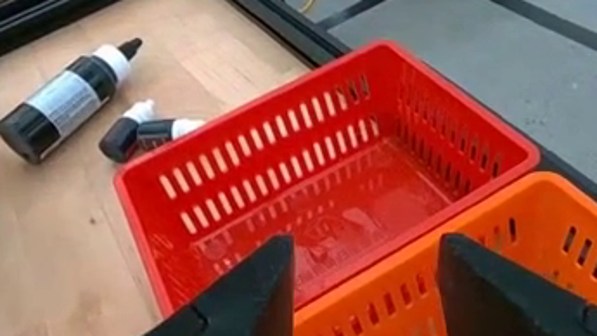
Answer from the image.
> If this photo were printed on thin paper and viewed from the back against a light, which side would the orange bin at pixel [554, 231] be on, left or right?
Left.
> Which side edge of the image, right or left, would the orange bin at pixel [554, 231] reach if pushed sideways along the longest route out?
Left.
